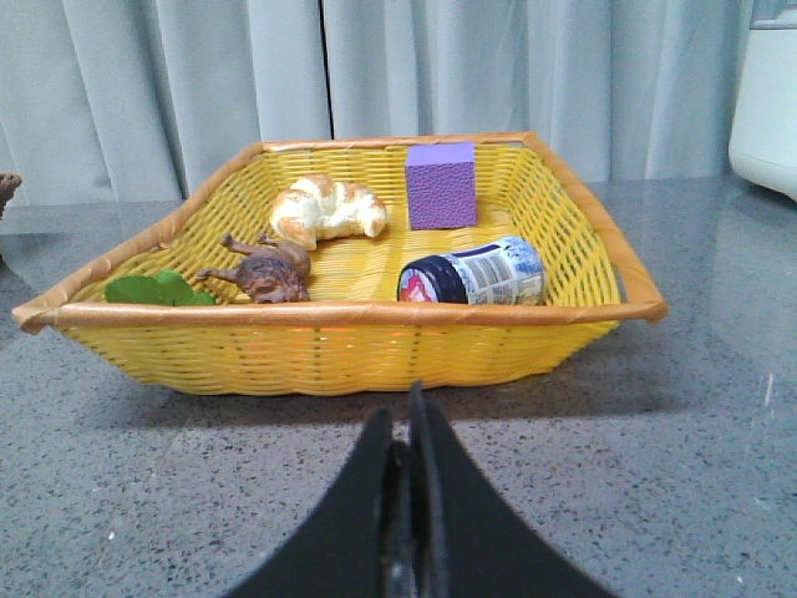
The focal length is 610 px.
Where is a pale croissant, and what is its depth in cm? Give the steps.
Location: (325, 208)
Edge pixels: (269, 221), (378, 199)
Span in the image = √((378 − 269)² + (221 − 199)²) = 111 px
Actual span ≈ 9.5 cm
Depth = focal length × actual span ÷ span in the image = 610 × 9.5 ÷ 111 = 52.2 cm
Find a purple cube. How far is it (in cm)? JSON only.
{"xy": [442, 186], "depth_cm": 52.6}
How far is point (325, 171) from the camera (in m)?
0.610
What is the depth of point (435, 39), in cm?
69.3
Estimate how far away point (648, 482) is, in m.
0.249
